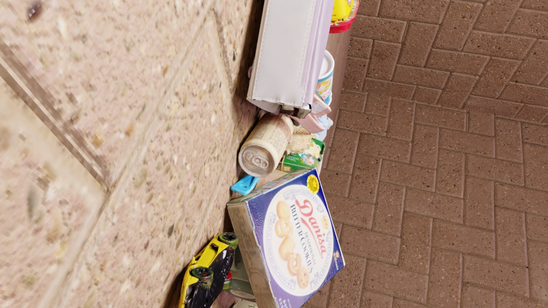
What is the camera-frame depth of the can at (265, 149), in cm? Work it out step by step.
Opposite edges: (282, 114), (250, 175)
Physical size parallel to the image plane ≈ 10.5 cm
Apparent size = √((282 - 250)² + (175 - 114)²) = 69 px
Focal length ≈ 390 px
Depth = focal length · physical size / apparent size = 390 · 10.5 / 69 = 59.3 cm
